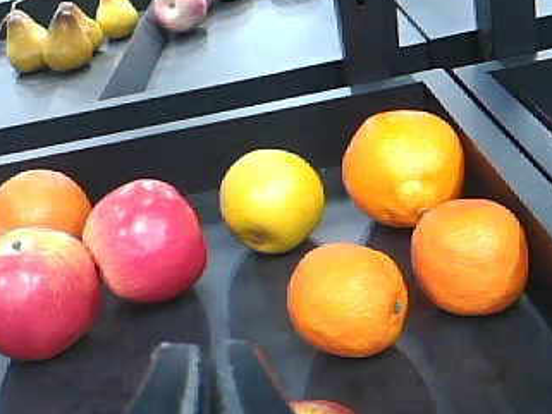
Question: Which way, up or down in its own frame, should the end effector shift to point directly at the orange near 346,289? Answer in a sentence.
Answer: It's down.

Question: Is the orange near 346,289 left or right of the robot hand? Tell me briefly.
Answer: Right, as far as I can tell.

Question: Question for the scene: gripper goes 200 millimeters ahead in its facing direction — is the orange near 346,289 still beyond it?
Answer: Yes

